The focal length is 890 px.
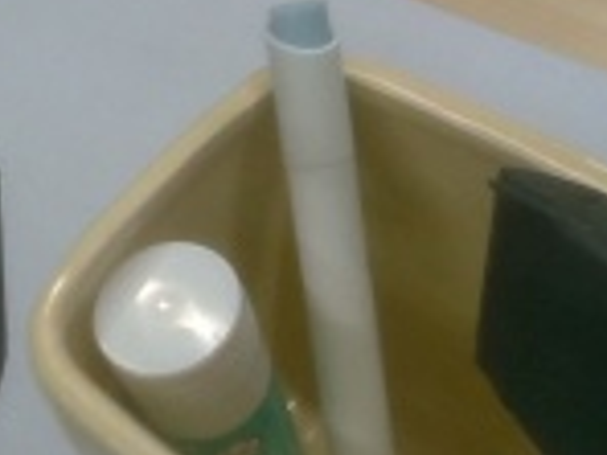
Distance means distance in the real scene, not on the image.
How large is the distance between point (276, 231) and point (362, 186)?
0.85 inches

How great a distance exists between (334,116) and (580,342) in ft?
0.25

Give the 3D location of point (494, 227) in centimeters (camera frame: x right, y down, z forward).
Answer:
(2.0, 0.0, 10.1)

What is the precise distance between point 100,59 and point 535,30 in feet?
0.54

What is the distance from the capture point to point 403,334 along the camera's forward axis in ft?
0.69

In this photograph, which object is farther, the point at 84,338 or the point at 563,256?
the point at 84,338

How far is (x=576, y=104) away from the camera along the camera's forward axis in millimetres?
304

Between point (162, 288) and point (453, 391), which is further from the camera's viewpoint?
point (453, 391)

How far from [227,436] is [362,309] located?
1.31 inches

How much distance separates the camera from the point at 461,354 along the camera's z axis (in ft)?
0.67

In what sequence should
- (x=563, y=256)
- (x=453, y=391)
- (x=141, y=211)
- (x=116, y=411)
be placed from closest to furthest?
(x=563, y=256), (x=116, y=411), (x=141, y=211), (x=453, y=391)

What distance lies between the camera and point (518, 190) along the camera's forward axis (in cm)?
9.8

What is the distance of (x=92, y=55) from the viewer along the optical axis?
33.1cm

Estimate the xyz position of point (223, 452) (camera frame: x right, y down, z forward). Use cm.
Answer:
(-1.4, 3.9, 15.8)

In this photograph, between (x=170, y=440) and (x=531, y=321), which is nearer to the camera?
(x=531, y=321)

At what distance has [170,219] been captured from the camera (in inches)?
6.24

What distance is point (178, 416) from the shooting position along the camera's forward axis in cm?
14.7

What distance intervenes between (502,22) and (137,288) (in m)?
0.25

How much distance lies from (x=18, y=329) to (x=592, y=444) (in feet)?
0.70

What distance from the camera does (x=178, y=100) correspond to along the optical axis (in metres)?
0.32

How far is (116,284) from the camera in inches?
5.82

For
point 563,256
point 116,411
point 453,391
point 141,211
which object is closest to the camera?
point 563,256

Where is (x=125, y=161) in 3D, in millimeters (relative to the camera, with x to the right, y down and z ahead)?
(-61, -22, 300)
